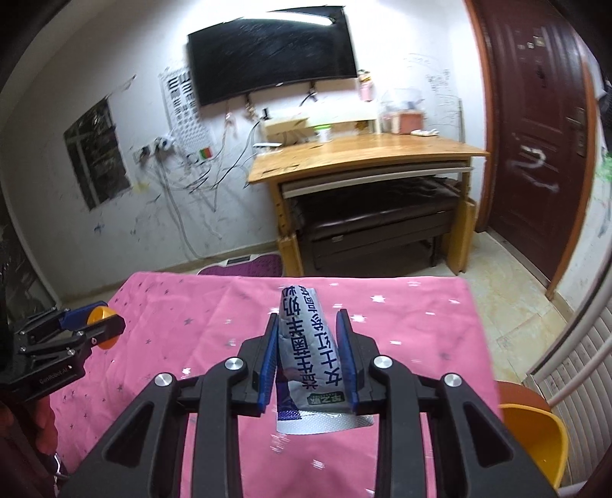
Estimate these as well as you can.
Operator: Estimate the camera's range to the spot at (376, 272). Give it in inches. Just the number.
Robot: 52.5
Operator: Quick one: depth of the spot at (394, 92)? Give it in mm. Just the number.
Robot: 1154
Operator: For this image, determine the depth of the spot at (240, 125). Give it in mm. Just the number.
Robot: 1219
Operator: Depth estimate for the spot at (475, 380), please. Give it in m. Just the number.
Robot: 0.146
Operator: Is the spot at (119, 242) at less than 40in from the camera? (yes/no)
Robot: No
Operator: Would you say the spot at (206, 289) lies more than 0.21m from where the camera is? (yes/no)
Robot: Yes
